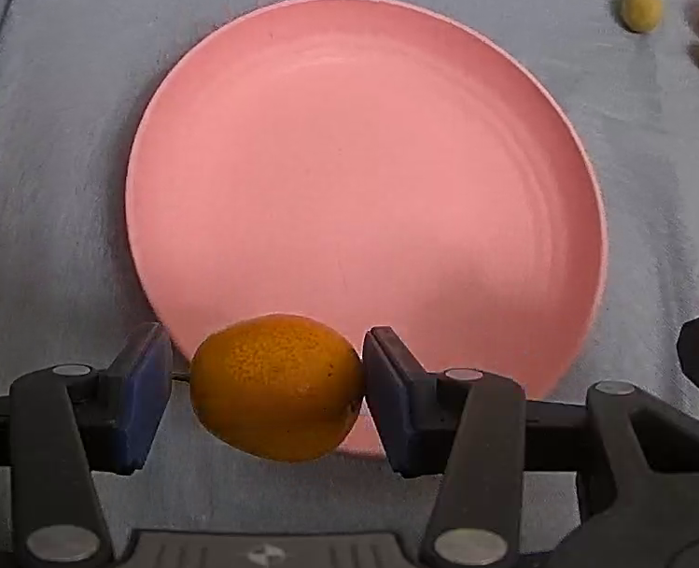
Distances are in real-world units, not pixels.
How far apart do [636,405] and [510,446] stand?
0.080 feet

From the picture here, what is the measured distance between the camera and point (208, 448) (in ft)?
0.81

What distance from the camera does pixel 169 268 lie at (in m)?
0.25

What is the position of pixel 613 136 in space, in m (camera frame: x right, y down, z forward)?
(0.140, -0.072, 0.339)

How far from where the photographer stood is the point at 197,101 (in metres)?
0.27

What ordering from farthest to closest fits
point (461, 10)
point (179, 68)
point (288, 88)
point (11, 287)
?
point (461, 10) → point (288, 88) → point (179, 68) → point (11, 287)

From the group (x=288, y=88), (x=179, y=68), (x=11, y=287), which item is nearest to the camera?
(x=11, y=287)

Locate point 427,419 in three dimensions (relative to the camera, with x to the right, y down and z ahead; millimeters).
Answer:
(12, 21, 106)

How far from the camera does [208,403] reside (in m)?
0.14

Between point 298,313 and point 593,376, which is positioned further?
point 593,376

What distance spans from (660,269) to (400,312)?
0.454 feet

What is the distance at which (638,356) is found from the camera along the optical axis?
301mm

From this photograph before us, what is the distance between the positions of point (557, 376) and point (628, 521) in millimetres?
202

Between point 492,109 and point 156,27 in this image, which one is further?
point 492,109

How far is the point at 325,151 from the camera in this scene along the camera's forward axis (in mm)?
291

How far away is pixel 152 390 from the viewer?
0.12m

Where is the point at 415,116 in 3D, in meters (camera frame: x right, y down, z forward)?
(0.030, -0.074, 0.305)

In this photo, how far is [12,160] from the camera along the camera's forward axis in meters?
0.24

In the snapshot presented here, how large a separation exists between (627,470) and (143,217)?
0.21m

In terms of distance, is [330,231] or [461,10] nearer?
[330,231]

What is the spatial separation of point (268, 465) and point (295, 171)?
0.12m

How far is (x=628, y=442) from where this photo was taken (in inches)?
3.39

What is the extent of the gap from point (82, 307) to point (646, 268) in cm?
25.3
